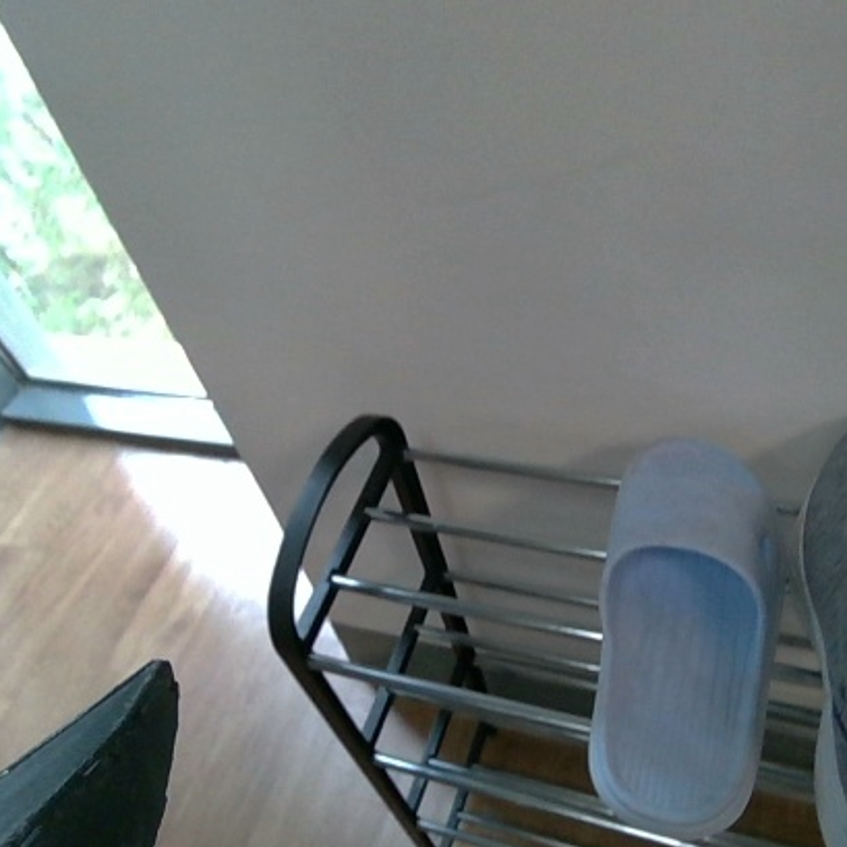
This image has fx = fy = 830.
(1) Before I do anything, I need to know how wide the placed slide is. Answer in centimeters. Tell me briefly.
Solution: 9.0 cm, roughly.
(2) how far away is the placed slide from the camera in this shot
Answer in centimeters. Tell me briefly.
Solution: Maybe 45.0 cm.
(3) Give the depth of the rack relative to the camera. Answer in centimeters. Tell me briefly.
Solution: 53.6 cm or so.
